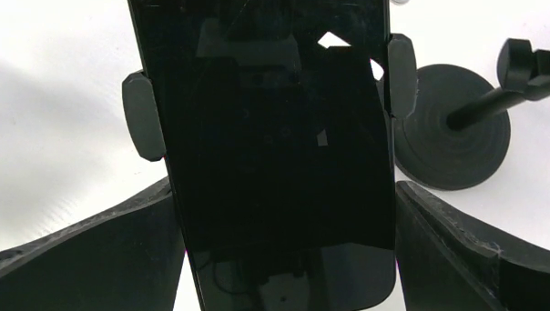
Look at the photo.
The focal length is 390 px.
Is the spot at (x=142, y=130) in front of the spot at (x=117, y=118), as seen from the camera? Yep.
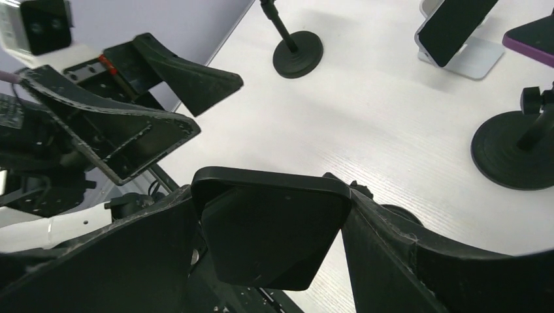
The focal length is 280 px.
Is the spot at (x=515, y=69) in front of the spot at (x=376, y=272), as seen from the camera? Nope.
